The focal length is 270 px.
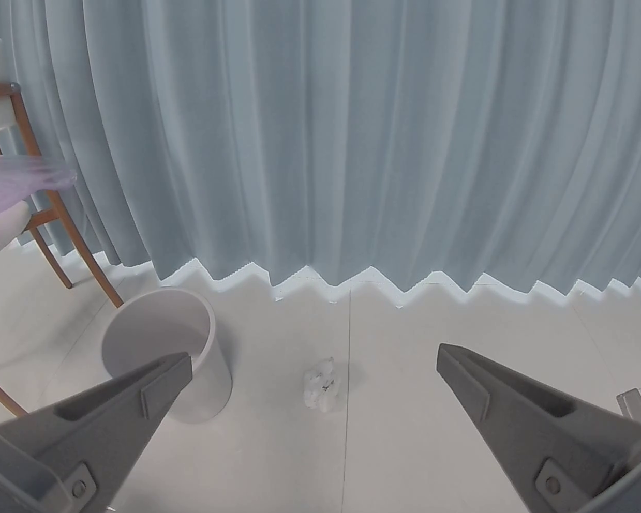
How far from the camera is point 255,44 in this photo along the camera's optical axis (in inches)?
15.21

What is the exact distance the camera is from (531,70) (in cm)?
35.6

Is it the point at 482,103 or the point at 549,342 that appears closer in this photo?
the point at 482,103

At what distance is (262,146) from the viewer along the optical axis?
0.519 meters

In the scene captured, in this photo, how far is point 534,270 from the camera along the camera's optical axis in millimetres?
665

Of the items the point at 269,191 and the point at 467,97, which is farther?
the point at 269,191

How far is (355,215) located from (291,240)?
0.619 ft

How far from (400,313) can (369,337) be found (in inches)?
4.49

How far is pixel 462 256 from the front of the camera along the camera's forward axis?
27.52 inches

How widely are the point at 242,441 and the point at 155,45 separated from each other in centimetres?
84.7

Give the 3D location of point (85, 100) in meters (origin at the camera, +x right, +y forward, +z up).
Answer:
(-0.624, 0.481, 0.391)

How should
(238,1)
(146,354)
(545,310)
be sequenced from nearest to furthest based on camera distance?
(238,1) < (146,354) < (545,310)

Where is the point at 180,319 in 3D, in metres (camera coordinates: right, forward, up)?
(-0.308, 0.552, -0.145)

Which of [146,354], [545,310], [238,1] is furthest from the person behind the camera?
[545,310]

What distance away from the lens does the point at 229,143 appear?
60.3 centimetres

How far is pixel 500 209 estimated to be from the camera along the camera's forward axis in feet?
1.829

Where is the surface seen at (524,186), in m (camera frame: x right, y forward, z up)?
(0.466, 0.508, 0.146)

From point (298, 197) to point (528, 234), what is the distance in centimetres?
61.0

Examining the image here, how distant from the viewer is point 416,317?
69.0 cm

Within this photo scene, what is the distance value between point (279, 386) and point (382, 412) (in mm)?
229

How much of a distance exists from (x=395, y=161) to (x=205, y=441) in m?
0.731

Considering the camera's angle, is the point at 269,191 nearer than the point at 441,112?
No

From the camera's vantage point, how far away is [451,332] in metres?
0.644
